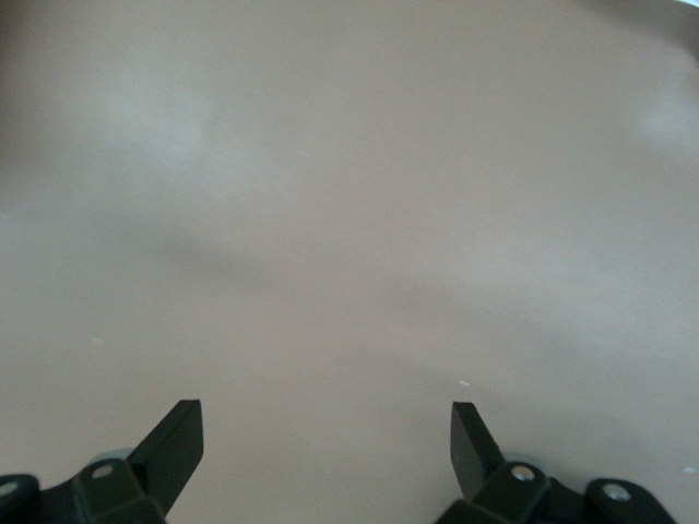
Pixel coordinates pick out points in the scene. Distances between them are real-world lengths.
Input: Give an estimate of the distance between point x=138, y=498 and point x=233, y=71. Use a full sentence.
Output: In the real scene, point x=138, y=498 and point x=233, y=71 are separated by 0.353 m, point to point.
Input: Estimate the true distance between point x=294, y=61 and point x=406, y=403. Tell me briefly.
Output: Straight-line distance, point x=294, y=61 to point x=406, y=403: 0.322 m.
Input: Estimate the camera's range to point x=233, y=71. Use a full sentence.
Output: Point x=233, y=71 is at a depth of 0.363 m.
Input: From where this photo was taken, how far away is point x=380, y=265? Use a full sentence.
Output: The z-distance from the camera to point x=380, y=265 is 0.380 m.
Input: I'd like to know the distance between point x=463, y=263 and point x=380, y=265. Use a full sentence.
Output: distance from point x=463, y=263 to point x=380, y=265 is roughly 0.075 m
